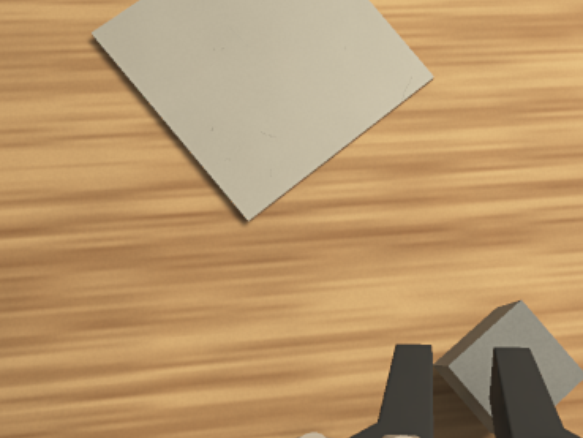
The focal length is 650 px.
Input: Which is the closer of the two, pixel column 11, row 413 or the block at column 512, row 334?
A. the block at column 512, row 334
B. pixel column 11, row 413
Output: A. the block at column 512, row 334
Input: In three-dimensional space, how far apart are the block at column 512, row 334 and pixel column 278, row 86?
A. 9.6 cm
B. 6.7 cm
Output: A. 9.6 cm
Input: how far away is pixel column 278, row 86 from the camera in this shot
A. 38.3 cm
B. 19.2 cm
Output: B. 19.2 cm
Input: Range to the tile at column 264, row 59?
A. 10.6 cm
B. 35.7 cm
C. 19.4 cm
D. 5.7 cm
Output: C. 19.4 cm
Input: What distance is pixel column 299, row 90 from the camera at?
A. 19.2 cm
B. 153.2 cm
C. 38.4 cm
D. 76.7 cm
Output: A. 19.2 cm
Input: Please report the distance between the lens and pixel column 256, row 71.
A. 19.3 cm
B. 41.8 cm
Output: A. 19.3 cm
